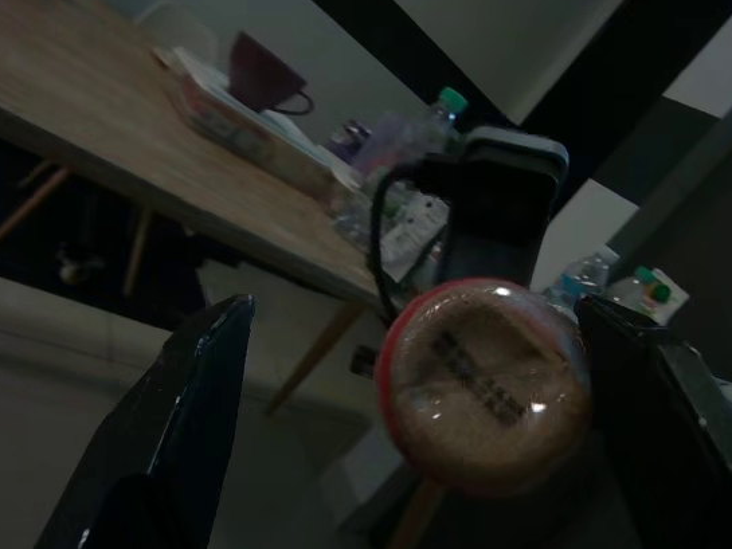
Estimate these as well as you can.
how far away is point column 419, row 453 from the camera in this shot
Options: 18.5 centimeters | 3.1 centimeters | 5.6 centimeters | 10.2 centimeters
10.2 centimeters
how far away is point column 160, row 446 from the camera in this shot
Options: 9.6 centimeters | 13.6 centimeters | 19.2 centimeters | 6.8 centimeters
6.8 centimeters
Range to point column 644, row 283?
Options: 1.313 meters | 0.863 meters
0.863 meters
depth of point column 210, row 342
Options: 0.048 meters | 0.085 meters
0.085 meters
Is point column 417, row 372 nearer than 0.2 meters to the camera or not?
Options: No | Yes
Yes
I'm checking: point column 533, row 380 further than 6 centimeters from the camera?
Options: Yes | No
Yes
